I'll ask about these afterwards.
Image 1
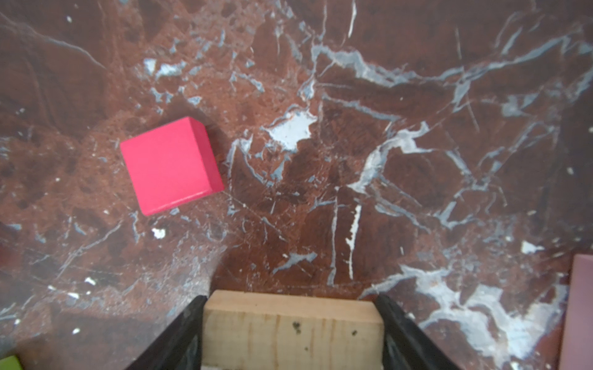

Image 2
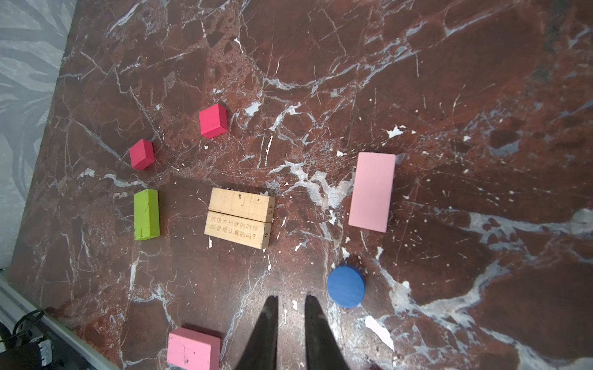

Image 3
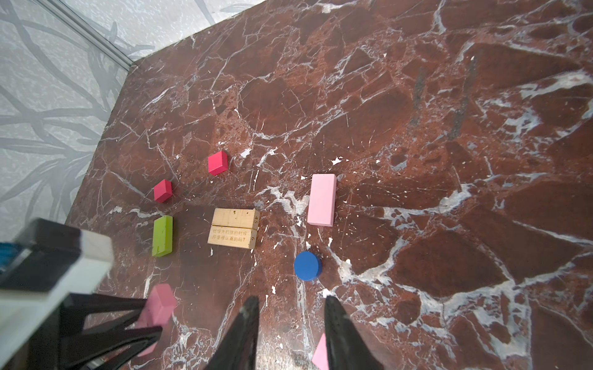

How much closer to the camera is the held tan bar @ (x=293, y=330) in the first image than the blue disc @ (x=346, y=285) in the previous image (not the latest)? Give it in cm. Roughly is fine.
9 centimetres.
